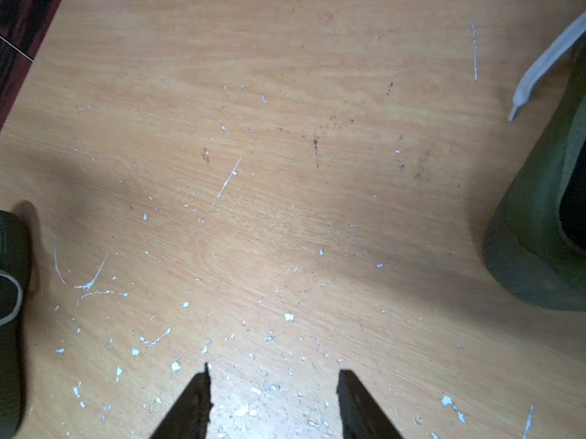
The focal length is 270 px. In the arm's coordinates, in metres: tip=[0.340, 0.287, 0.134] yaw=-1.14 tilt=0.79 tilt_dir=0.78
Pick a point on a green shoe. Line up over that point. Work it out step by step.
Green shoe: pixel (561, 240)
Where the gripper would land: (317, 347)
Gap right in the picture ≈ 0.132 m
Gap up in the picture ≈ 0.058 m
Picture right, in the arm's axes = (cos(yaw), sin(yaw)) = (cos(-1.14), sin(-1.14)) = (0.418, -0.909)
Picture up, in the arm's axes = (-sin(yaw), cos(yaw)) = (0.909, 0.418)
Move = gap right × picture right + gap up × picture up = 0.132 × (0.418, -0.909) + 0.058 × (0.909, 0.418) = (0.108, -0.096) m
Goal = tip + move = (0.340, 0.287) + (0.108, -0.096) = (0.448, 0.191) m
Distance to move = √(0.108² + (-0.096)²) = 0.144 m
Lined up to begin with (within 0.02 m)? 0.144 ≥ 0.02, so no
